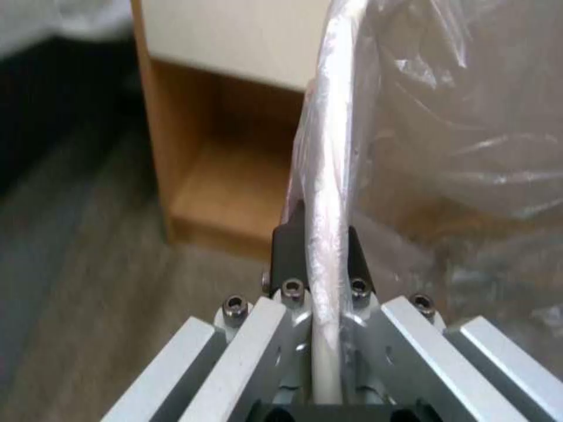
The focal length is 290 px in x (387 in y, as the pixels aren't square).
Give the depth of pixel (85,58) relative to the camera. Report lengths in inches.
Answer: 15.5 in.
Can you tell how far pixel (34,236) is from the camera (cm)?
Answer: 44.7 cm.
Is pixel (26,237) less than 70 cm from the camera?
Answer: Yes.
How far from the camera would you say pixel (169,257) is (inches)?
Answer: 21.1 in.
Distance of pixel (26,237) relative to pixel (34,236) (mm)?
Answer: 16 mm.
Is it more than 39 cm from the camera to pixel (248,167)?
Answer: Yes.
